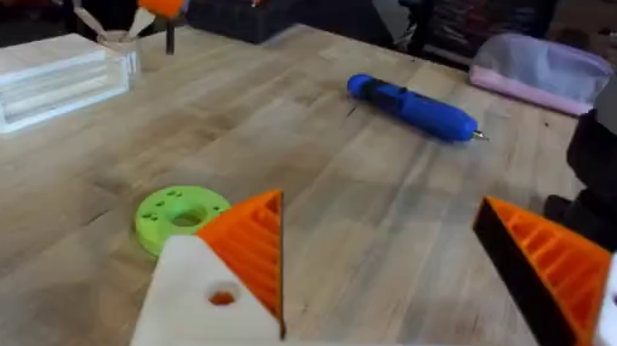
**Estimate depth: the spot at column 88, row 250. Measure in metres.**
0.370 m

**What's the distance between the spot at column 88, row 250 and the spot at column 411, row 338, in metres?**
0.284 m

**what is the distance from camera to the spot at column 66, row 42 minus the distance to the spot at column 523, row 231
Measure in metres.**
0.459 m

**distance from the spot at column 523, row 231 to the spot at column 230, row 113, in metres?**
0.514 m

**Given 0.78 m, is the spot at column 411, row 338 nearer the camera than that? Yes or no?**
yes

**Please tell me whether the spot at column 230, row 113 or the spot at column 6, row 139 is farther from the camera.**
the spot at column 230, row 113

